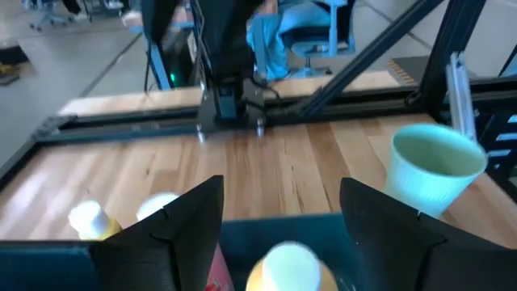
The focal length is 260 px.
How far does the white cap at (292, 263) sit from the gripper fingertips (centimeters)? 3.7
